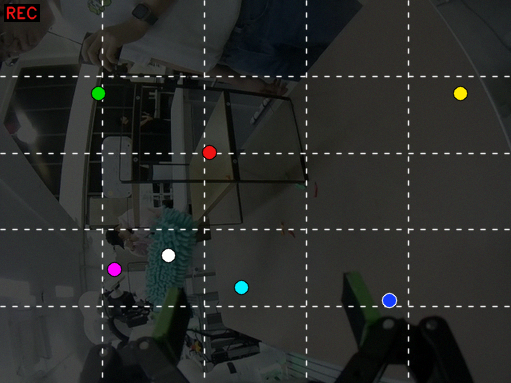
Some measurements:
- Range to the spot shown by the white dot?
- Approximately 61.6 centimeters.
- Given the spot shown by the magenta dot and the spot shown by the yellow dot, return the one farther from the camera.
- The spot shown by the magenta dot.
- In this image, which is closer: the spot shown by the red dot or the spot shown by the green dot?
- The spot shown by the red dot.
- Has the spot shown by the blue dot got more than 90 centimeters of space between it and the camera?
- No.
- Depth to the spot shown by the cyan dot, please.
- Approximately 95.6 centimeters.
